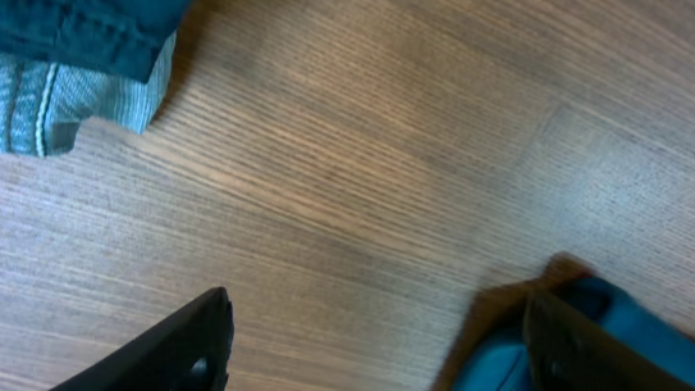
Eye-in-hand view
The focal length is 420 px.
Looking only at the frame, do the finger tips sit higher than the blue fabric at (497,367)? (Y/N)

Y.

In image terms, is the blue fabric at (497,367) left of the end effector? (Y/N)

N.

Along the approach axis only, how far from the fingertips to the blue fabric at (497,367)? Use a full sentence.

Along the gripper's pointing direction, the blue fabric at (497,367) lies ahead of the fingertips by 7.9 centimetres.

